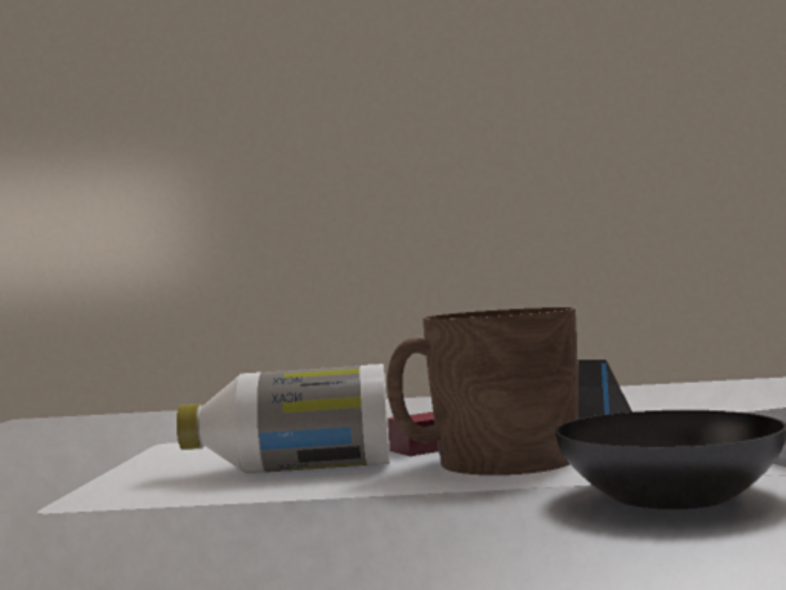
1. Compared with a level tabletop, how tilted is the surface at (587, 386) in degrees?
90
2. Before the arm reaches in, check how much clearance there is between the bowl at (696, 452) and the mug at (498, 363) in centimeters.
3.3
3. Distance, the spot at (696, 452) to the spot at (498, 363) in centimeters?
15.1
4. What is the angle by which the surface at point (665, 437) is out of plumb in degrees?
33
